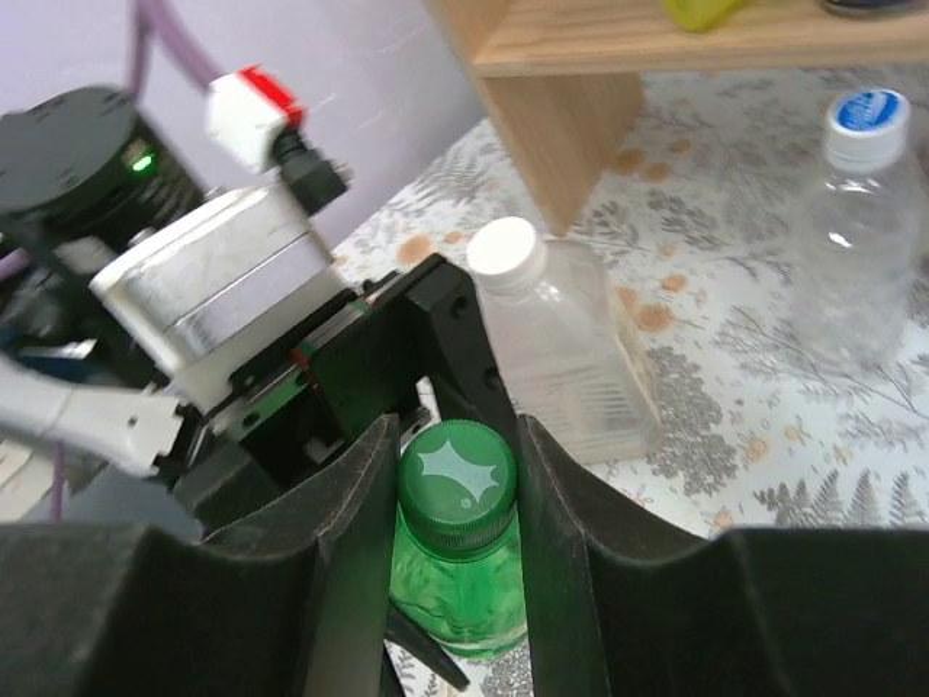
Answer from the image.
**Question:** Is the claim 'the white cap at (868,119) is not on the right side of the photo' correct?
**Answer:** no

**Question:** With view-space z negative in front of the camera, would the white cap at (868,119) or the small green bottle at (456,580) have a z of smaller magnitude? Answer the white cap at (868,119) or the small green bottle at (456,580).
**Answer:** the small green bottle

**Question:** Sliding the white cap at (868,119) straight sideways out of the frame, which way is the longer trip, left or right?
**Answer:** left

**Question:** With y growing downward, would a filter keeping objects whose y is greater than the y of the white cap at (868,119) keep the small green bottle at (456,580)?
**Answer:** yes

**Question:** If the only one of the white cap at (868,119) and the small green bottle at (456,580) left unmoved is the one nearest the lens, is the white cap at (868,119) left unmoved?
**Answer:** no

